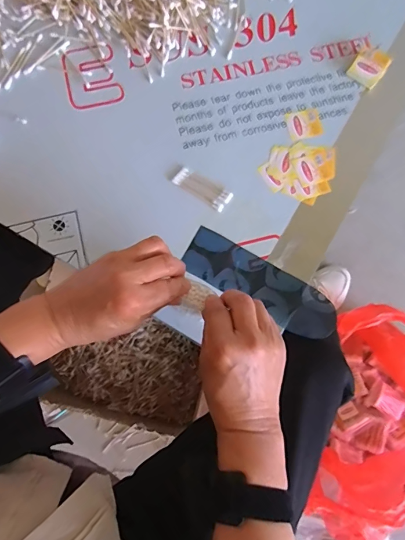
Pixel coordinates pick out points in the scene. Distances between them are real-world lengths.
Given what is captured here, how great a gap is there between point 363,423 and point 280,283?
1.650 ft

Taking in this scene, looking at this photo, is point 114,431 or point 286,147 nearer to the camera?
point 286,147

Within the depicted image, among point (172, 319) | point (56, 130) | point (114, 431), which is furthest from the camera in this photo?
point (114, 431)

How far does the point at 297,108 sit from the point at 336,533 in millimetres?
675

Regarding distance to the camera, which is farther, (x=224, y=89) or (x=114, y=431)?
(x=114, y=431)

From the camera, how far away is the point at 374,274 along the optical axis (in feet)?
3.117

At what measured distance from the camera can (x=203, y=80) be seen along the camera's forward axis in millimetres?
521

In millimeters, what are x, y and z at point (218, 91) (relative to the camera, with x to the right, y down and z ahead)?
(21, -237, 519)

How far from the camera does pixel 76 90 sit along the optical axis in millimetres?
510

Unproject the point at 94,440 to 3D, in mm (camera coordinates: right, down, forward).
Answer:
(-229, 362, 829)

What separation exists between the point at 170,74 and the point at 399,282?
0.733 m

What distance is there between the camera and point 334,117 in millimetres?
514

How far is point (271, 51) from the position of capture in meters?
0.536

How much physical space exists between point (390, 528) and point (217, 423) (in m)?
0.491

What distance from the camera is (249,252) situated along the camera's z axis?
47.3 cm

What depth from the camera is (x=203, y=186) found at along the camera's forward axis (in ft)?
1.595

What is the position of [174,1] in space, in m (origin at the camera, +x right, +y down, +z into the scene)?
(-0.036, -0.349, 0.507)

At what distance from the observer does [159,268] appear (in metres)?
0.342

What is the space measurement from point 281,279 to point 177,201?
0.159 meters

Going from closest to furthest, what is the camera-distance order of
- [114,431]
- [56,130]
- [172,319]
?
[172,319], [56,130], [114,431]

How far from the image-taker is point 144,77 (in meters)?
0.518

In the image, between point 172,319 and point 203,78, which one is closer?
point 172,319

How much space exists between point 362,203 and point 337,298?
10.22 inches
